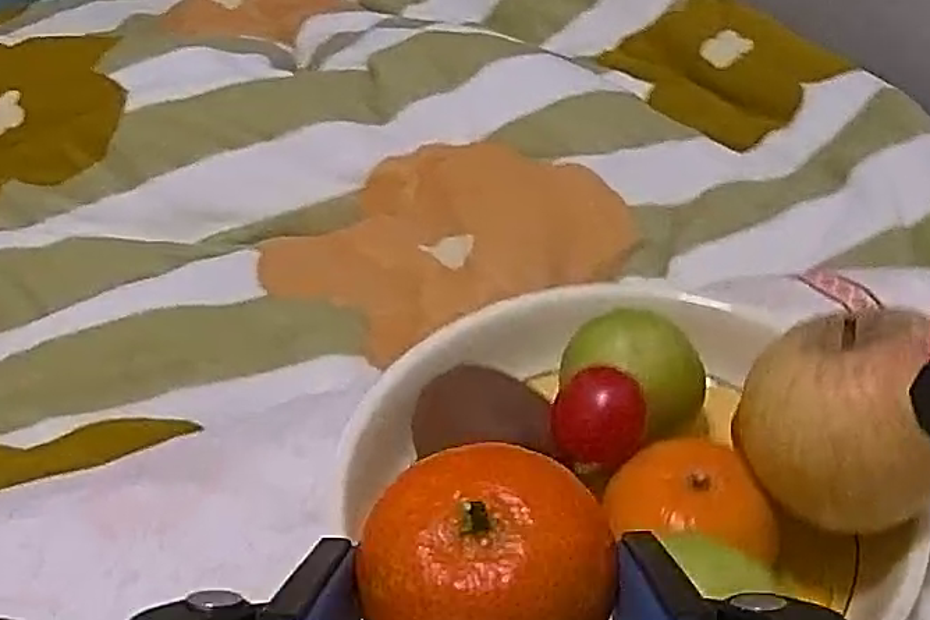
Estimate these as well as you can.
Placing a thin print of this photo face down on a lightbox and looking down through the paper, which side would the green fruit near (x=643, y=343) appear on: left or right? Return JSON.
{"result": "left"}
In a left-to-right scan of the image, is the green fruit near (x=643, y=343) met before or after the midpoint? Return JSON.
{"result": "after"}
